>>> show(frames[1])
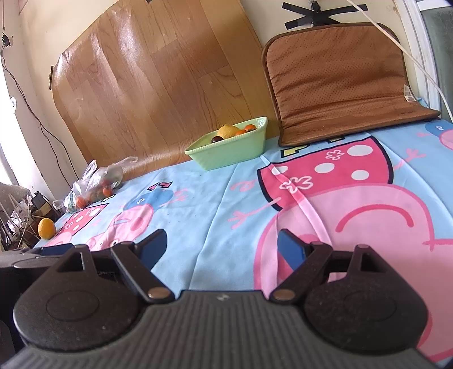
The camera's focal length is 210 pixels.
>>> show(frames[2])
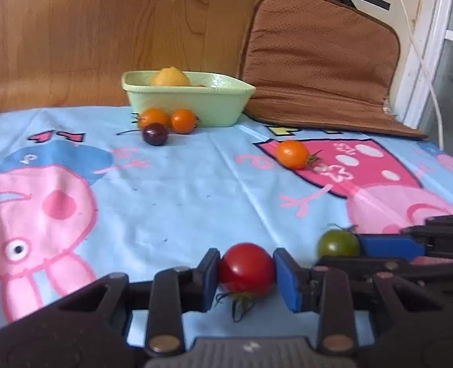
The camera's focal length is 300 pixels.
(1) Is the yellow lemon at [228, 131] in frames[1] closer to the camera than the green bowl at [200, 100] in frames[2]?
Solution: No
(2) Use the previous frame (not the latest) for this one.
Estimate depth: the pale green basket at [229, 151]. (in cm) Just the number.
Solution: 39.3
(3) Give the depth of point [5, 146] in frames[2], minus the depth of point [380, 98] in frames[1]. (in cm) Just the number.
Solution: -10.5
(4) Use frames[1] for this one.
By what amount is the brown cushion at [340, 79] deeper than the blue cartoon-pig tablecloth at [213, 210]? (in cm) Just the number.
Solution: 10.9
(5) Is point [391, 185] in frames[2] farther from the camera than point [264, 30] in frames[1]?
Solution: No
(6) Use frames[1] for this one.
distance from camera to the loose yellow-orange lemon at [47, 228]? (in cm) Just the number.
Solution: 44.8
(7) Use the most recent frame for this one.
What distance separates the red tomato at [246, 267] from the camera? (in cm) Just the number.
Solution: 13.6
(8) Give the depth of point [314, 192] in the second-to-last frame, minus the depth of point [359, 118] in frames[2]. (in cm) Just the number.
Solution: -28.5
